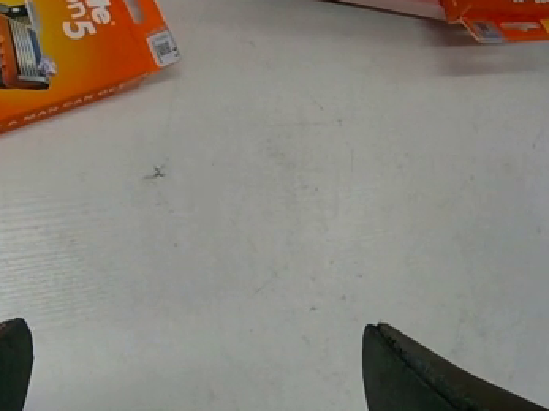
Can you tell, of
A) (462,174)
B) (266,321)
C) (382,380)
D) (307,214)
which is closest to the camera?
(382,380)

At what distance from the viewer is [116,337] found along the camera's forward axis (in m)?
0.348

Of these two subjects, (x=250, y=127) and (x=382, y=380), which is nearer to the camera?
(x=382, y=380)

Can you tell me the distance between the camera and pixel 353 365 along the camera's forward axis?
1.339ft

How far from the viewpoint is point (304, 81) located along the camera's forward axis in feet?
1.440

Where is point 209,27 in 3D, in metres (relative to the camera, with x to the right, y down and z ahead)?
(-0.043, -0.116, 0.416)

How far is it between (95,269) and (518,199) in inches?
12.90

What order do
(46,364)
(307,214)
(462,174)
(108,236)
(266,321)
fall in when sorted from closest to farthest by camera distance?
1. (46,364)
2. (108,236)
3. (266,321)
4. (307,214)
5. (462,174)

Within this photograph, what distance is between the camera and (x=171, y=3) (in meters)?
0.408

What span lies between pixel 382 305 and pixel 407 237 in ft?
0.176

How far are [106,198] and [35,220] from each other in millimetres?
43

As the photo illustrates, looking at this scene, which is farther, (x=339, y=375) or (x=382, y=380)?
(x=339, y=375)

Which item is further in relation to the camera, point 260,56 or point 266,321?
point 260,56

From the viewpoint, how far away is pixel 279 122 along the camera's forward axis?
1.390 feet

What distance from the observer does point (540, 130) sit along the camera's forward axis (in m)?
0.522

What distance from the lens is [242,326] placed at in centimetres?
38.2

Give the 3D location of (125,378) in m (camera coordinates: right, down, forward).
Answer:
(-0.085, 0.100, 0.345)

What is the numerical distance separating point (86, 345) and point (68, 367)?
1.6cm

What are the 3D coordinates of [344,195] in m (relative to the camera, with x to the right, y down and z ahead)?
(0.047, -0.006, 0.433)

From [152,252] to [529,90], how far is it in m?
0.340

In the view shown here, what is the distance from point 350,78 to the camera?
0.455 metres

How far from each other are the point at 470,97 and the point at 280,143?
6.70 inches

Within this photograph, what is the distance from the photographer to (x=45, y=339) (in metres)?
0.332
